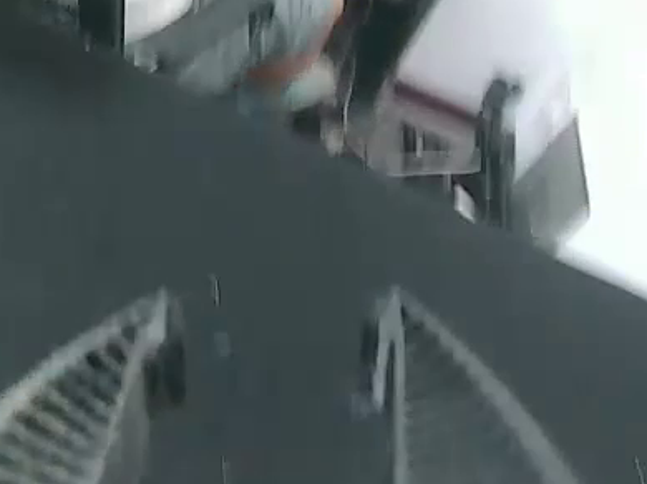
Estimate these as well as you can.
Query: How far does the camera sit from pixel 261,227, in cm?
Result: 44.8 centimeters
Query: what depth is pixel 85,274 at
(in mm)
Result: 387 millimeters
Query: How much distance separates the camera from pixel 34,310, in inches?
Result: 14.3 inches
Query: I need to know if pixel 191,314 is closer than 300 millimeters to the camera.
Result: no
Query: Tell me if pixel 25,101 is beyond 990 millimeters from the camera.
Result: no
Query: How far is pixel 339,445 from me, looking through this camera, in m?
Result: 0.379 meters
